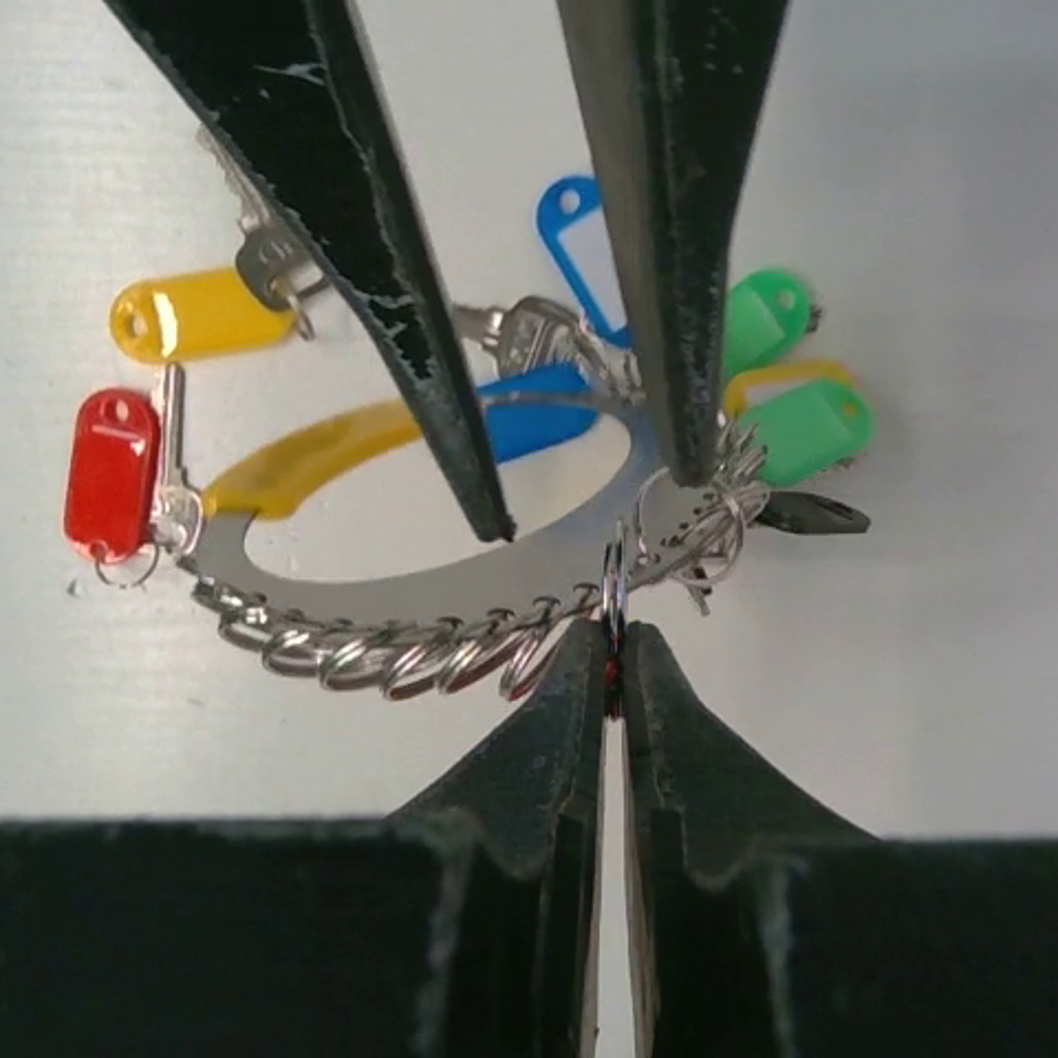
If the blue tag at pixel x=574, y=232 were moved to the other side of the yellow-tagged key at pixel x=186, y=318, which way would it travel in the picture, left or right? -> left
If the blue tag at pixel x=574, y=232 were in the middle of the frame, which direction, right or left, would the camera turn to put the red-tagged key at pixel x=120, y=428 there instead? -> left
